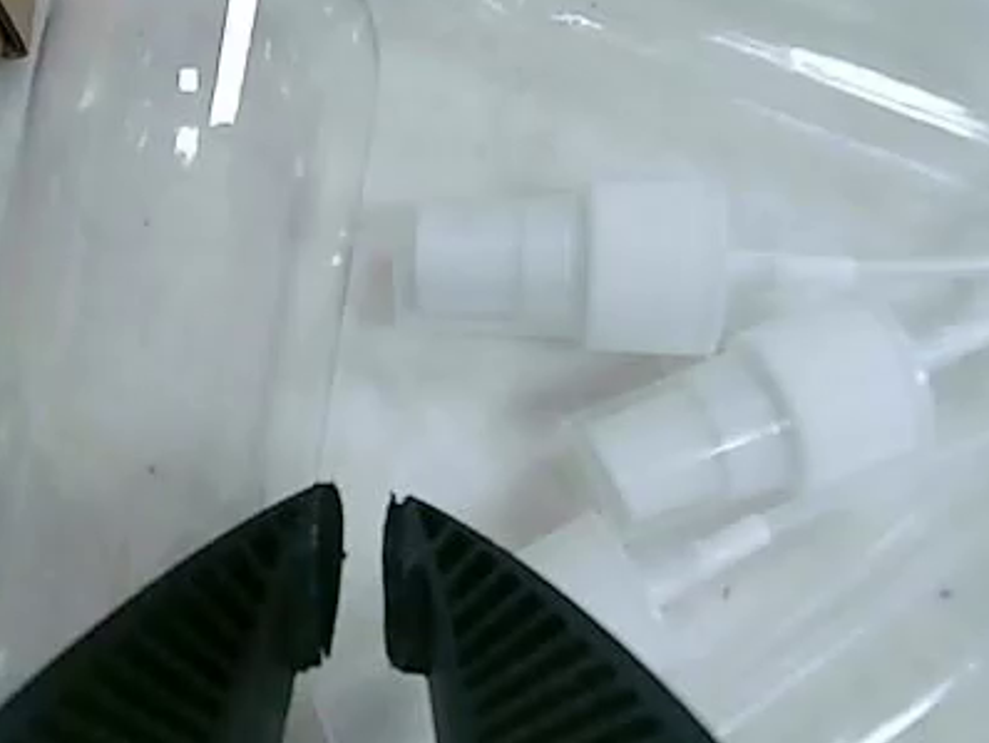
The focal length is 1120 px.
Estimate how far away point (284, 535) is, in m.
0.127
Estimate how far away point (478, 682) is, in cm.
10.6
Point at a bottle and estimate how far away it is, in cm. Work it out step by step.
Position in the image: (152, 378)
Opposite edges: (11, 214), (343, 275)
Size in pixels = sqrt((343 - 11)^2 + (275 - 214)^2) = 338 px
True size ≈ 5.1 cm
Depth = focal length * true size / size in pixels = 1120 * 5.1 / 338 = 16.9 cm
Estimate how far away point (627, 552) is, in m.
0.158
